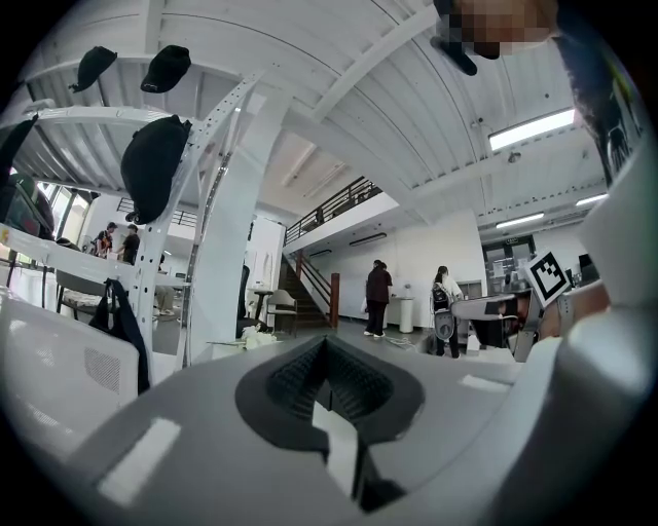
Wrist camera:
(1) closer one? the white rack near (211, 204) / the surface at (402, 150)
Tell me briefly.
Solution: The white rack near (211, 204) is in front.
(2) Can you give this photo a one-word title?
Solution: Workshop
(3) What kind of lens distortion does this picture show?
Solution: Strong fisheye curvature
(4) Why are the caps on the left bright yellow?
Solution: The caps on the left aren't yellow; they are black.
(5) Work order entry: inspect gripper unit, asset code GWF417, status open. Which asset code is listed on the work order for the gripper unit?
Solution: GWF417
